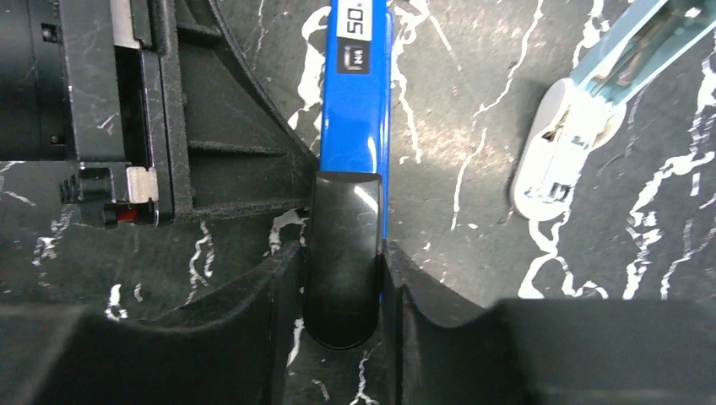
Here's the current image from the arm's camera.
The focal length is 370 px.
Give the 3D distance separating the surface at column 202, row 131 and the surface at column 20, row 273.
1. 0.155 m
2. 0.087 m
1
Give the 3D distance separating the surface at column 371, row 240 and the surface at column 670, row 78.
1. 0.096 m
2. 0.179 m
2
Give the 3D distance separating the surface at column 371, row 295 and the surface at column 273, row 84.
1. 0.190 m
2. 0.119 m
2
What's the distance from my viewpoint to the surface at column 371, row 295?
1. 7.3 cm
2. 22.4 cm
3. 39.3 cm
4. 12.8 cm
4
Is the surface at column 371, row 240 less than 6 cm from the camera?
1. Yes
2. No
2
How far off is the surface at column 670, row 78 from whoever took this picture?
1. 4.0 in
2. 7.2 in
2
